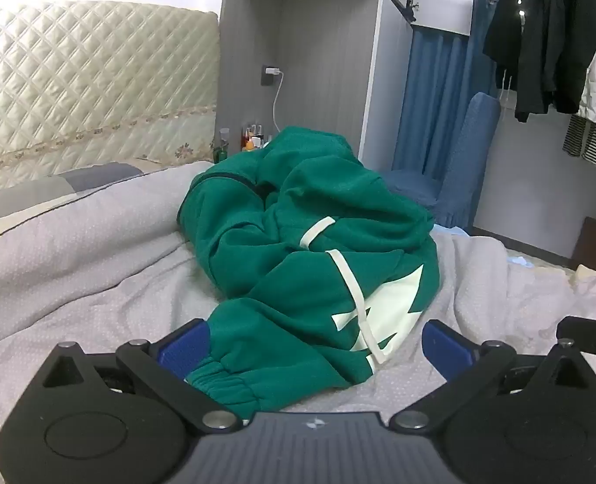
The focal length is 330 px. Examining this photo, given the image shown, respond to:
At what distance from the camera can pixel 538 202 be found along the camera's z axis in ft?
5.896

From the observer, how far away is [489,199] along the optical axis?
6.477 feet

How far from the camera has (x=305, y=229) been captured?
44.9cm

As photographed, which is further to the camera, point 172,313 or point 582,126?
point 582,126

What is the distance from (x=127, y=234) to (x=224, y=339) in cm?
26.6

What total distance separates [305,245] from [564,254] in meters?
2.372

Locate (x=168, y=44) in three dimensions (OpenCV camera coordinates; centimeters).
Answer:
(-38.8, -57.6, 77.9)

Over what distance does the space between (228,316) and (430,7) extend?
209.9cm

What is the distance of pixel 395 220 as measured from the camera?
470 millimetres

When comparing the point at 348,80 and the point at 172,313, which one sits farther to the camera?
the point at 348,80

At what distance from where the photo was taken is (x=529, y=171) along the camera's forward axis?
175.3 centimetres

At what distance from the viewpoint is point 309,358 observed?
1.032 ft

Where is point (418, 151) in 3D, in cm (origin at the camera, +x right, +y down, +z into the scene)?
(77.1, -59.3, 196.4)

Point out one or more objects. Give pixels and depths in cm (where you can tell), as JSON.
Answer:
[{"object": "green hoodie", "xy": [313, 243]}, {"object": "cream diamond-quilted headboard", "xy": [77, 90], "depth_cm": 59.1}, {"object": "bed", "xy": [77, 252], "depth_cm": 38.3}]

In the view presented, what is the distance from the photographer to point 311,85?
1319mm

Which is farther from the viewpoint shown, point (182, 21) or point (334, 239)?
point (182, 21)

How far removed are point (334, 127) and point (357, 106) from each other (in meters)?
0.139

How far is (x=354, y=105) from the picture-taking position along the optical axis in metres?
1.274
